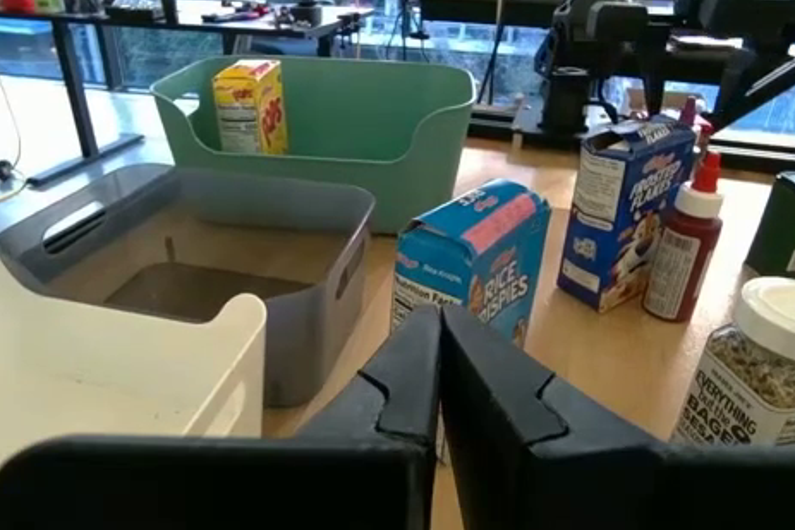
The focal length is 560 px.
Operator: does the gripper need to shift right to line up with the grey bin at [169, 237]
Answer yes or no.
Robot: no
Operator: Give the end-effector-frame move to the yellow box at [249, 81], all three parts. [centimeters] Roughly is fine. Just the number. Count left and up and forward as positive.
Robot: [+13, +1, +40]
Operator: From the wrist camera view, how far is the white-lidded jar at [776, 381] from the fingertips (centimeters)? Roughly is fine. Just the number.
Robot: 19
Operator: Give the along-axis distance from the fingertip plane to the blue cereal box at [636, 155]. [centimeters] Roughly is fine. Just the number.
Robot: 25
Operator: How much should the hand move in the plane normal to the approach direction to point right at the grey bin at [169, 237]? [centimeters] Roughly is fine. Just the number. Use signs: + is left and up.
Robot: [+18, -10]
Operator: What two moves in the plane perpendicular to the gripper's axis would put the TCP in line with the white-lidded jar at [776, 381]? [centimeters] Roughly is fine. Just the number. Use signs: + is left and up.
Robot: [-14, -7]
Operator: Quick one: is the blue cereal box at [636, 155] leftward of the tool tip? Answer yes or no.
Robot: no
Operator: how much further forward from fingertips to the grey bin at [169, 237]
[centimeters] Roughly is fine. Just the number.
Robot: 31
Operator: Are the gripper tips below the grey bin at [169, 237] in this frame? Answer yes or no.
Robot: yes
